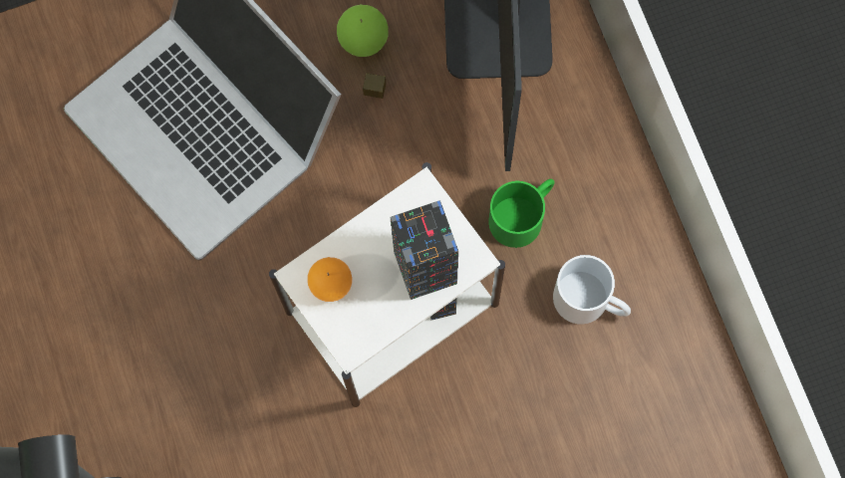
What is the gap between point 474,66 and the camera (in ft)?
8.787

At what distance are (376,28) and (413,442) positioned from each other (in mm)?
650

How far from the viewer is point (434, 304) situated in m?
2.327

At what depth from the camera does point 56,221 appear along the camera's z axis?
2.633 m

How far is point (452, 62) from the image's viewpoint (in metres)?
2.680

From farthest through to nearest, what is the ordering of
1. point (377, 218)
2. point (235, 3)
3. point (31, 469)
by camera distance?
point (235, 3), point (377, 218), point (31, 469)

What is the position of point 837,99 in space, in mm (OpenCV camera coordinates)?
(864, -291, 3486)

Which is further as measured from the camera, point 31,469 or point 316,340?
point 316,340

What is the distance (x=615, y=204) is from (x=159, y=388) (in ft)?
2.503

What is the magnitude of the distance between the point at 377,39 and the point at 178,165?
37.1 centimetres

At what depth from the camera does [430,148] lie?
8.713 feet

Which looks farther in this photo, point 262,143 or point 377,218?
point 262,143

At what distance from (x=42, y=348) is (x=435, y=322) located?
0.609 m

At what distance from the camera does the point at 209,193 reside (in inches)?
103.51

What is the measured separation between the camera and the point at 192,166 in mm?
2640

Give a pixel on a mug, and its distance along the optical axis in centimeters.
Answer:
(586, 291), 259.2 centimeters

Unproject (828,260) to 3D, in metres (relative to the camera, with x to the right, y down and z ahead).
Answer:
(0.825, 0.044, 3.402)

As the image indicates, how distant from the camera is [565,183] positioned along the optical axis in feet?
8.659
